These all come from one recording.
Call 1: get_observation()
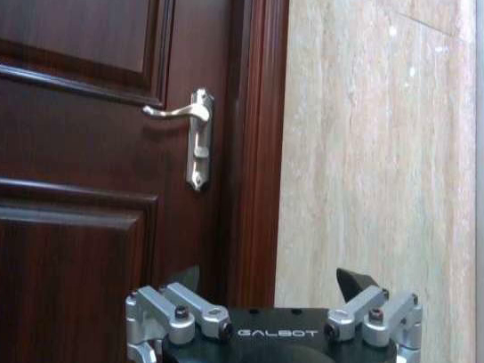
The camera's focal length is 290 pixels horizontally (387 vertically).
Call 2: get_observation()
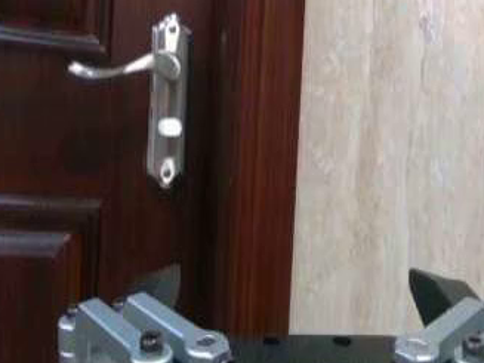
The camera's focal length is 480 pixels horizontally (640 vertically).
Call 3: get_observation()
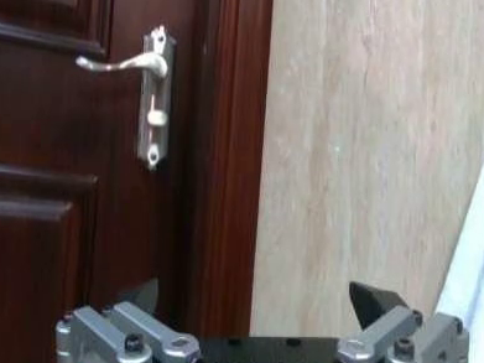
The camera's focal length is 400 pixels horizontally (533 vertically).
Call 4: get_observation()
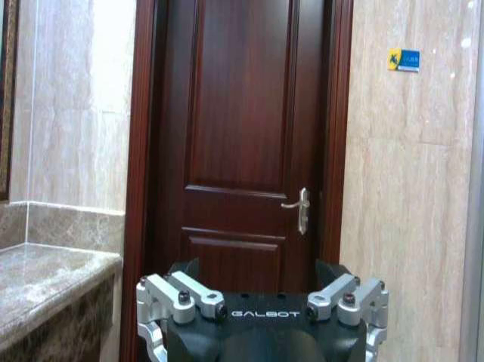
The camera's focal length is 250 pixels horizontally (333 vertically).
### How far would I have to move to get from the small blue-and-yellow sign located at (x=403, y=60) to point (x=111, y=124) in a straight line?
roughly 45.7 inches

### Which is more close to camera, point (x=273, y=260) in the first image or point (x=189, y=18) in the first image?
point (x=273, y=260) in the first image

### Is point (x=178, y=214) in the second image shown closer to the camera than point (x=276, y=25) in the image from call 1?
no

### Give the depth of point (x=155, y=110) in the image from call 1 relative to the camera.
roughly 21.0 inches

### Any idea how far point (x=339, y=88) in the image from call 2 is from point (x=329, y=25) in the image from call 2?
roughly 2.0 inches

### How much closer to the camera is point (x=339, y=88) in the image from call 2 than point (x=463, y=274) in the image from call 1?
4.3 inches

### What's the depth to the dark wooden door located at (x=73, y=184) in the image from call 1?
roughly 19.2 inches

